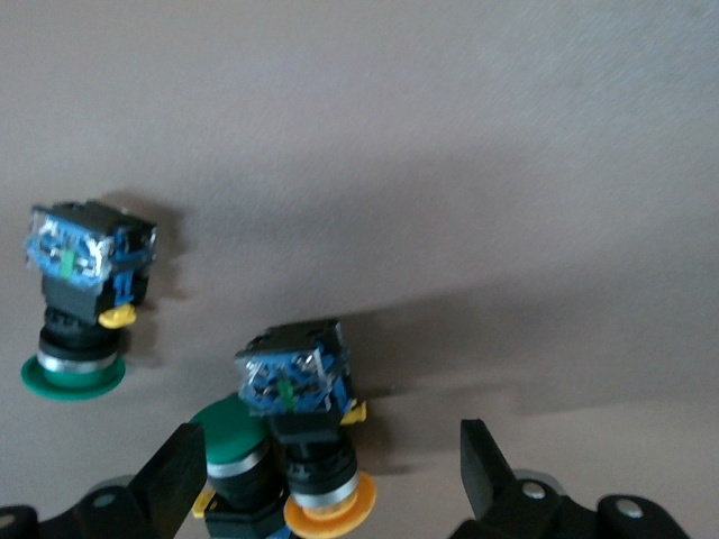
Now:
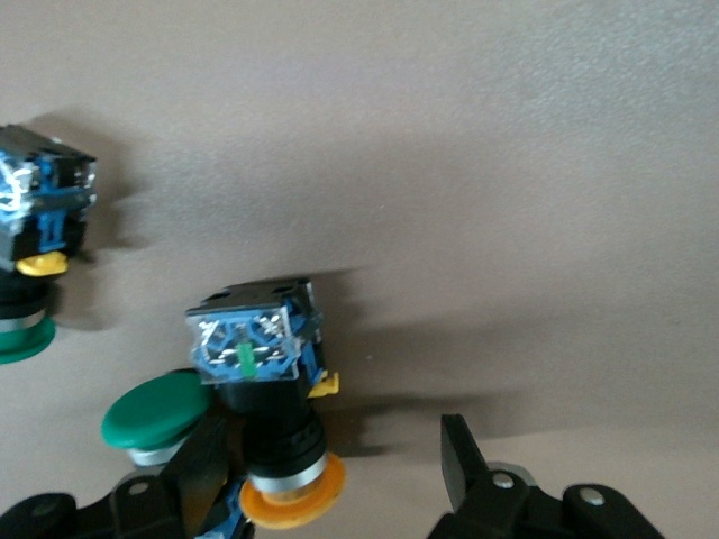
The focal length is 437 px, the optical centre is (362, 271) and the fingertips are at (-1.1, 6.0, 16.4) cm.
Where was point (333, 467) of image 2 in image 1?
[364, 485]
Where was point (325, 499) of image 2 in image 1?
[358, 512]
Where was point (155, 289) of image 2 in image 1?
[207, 330]
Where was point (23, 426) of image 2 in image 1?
[99, 448]
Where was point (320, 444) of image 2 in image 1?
[352, 464]
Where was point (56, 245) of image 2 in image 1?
[127, 299]
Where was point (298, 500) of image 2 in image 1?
[334, 514]
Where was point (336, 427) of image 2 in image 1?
[366, 445]
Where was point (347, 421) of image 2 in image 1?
[375, 442]
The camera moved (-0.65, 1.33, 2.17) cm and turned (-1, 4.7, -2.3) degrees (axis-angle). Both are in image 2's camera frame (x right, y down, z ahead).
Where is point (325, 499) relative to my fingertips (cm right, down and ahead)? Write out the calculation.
Same point in image 1: (358, 512)
Lens distortion: small
Corrected for the turn = (358, 512) rotated by (1, -4.7, 2.3) degrees = (313, 502)
Disparity in x = 313 - 325 = -12 px
Pixels from centre = 313 - 362 = -49 px
Depth = (focal length × move right - pixels from centre × move ahead) / disparity = (437 × (-0.65) - (-49) × 2.17) / (-12) = (-284.05 - (-106.33)) / (-12) = -177.72 / (-12) = 14.8 cm
Right of the camera = (x - centre x) × depth / focal length = (325 - 362) × 14.8 / 437 = -1.3 cm
Down from the camera = (y - centre y) × depth / focal length = (499 - 271) × 14.8 / 437 = 7.7 cm
Offset = (right, down, depth) - fingertips = (-1.3, 7.7, 14.8) - (-1.1, 6.0, 16.4) = (-0.2, 1.7, -1.6) cm
Between the fingers? maybe
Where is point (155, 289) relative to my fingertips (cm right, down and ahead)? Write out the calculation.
Same point in image 1: (207, 330)
Lens distortion: small
Corrected for the turn = (207, 330) rotated by (1, -4.7, 2.3) degrees = (164, 317)
Disparity in y = 317 - 289 = 28 px
Pixels from centre = 317 - 271 = 46 px
Depth = (focal length × move down - pixels from centre × move ahead) / disparity = (437 × 1.33 - 46 × 2.17) / 28 = (581.21 - 99.82) / 28 = 481.39 / 28 = 17.2 cm
Right of the camera = (x - centre x) × depth / focal length = (155 - 362) × 17.2 / 437 = -8.1 cm
Down from the camera = (y - centre y) × depth / focal length = (289 - 271) × 17.2 / 437 = 0.7 cm
Offset = (right, down, depth) - fingertips = (-8.1, 0.7, 17.2) - (-1.1, 6.0, 16.4) = (-7.0, -5.3, 0.8) cm
Between the fingers? no
